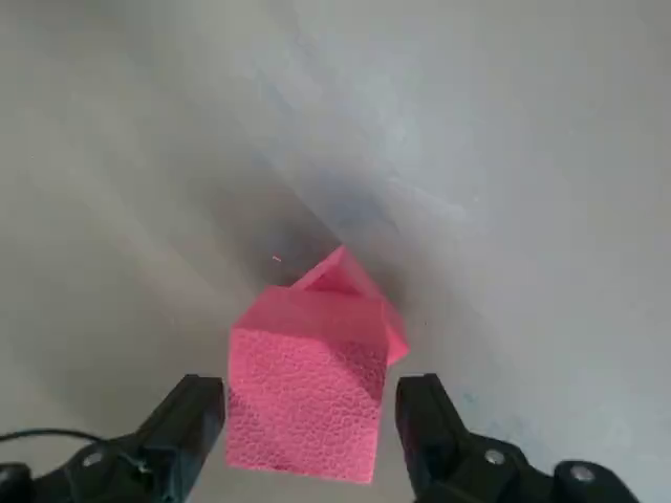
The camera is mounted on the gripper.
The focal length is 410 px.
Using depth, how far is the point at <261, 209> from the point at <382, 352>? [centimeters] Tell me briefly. About 14.9 cm, straight-line.
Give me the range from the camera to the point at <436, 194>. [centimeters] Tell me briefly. About 25.4 cm.
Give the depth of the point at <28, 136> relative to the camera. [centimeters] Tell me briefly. About 26.2 cm from the camera.
